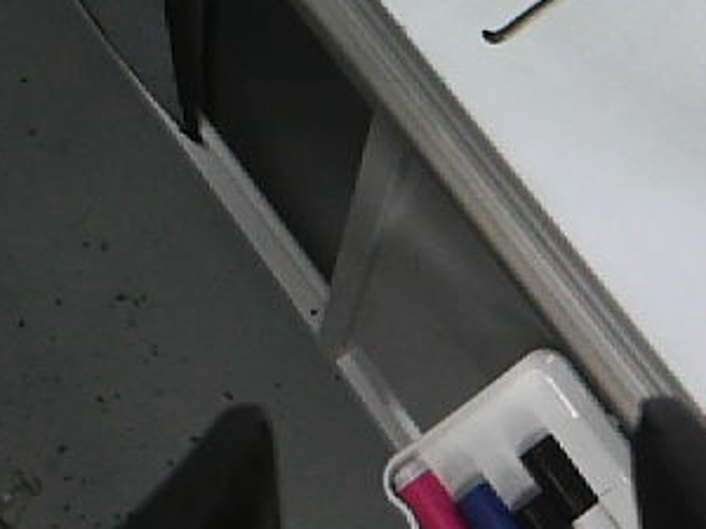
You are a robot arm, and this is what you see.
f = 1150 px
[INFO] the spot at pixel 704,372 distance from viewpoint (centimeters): 29
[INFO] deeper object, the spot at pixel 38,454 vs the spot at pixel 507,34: spot at pixel 38,454
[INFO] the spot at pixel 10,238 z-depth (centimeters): 116
